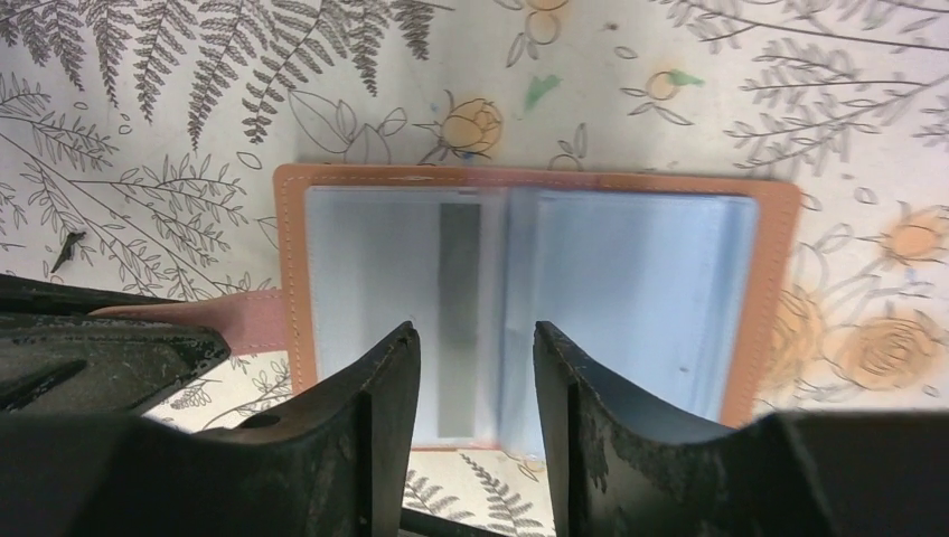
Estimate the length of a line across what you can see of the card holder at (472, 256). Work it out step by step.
Real span ≈ 16.3 cm
Edges: (287, 302), (768, 323)
Span in pixels = √((768 − 287)² + (323 − 302)²) = 481 px
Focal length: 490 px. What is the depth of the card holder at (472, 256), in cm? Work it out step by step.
Distance = focal length × real span ÷ span in pixels = 490 × 16.3 ÷ 481 = 16.6 cm
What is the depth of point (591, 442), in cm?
6.9
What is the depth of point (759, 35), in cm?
13.4
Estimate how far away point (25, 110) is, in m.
0.168
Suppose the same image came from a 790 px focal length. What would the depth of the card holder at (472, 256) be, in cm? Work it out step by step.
Distance = focal length × real span ÷ span in pixels = 790 × 16.3 ÷ 481 = 26.8 cm
